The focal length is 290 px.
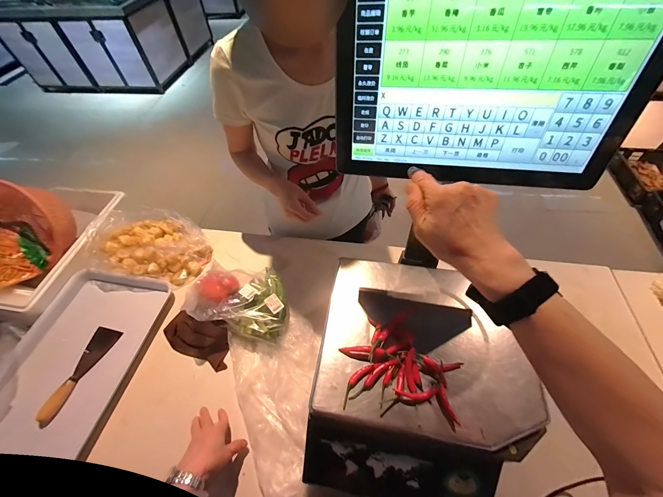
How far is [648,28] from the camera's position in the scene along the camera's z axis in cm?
28.0

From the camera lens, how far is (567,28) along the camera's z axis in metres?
0.292

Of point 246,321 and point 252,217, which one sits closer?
point 246,321

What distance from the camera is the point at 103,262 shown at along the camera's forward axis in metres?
0.756

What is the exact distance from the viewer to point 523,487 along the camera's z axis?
1.579 feet

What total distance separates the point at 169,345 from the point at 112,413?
0.518ft

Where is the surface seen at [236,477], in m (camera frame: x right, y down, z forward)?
(-0.174, 0.419, 0.521)

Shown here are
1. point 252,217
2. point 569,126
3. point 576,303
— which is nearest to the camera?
point 569,126

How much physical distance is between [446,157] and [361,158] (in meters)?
0.118

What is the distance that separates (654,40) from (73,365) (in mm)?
1086

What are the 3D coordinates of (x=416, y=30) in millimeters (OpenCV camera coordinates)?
(94, -240, 314)

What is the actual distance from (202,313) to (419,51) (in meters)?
0.606

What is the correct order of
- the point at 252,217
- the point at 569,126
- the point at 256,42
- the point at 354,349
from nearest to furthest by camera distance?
the point at 569,126, the point at 354,349, the point at 256,42, the point at 252,217

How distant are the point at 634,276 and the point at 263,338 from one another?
96.9cm

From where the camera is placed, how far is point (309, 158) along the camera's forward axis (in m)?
0.693

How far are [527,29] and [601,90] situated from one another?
0.112m

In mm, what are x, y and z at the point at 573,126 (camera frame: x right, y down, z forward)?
(293, -148, 345)

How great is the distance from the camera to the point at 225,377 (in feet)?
2.048

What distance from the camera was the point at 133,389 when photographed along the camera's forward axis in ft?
2.049

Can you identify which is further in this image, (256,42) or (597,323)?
(597,323)

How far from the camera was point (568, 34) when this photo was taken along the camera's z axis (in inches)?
11.61

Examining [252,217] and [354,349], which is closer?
[354,349]

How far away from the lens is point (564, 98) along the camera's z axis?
329 mm
